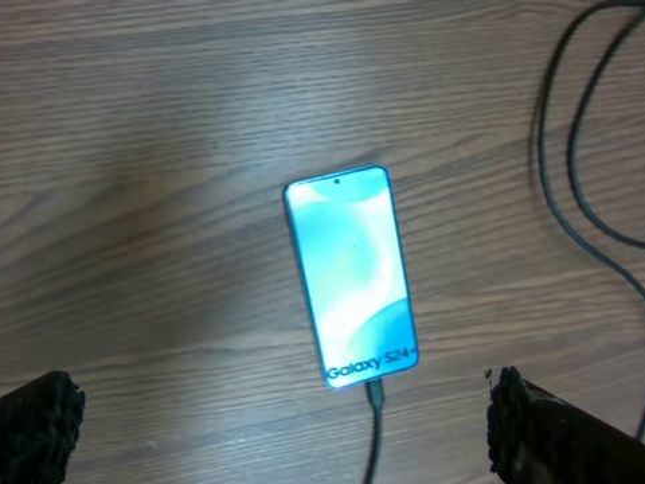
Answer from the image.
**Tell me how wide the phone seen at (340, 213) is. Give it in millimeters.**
It's about 74 millimeters across.

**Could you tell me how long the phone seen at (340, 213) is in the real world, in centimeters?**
Around 15.8 centimeters long.

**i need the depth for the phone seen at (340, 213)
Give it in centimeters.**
Its depth is about 30.7 centimeters.

